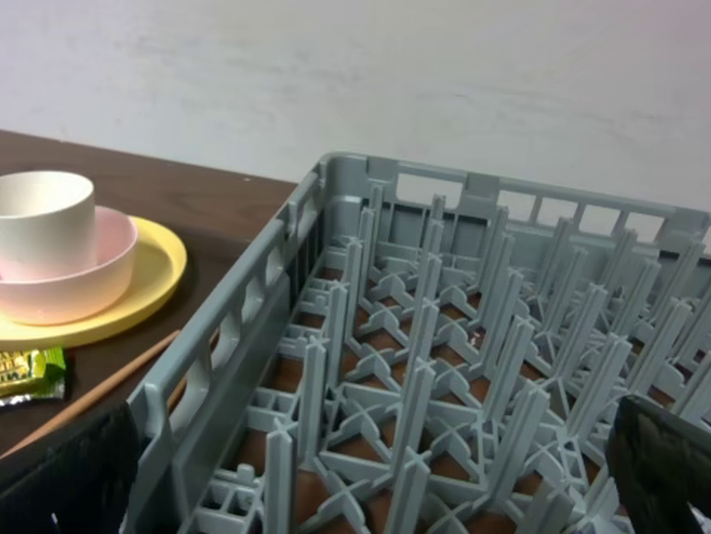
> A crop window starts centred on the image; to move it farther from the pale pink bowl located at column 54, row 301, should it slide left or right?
right
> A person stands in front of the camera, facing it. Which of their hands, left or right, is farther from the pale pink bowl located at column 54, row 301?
left
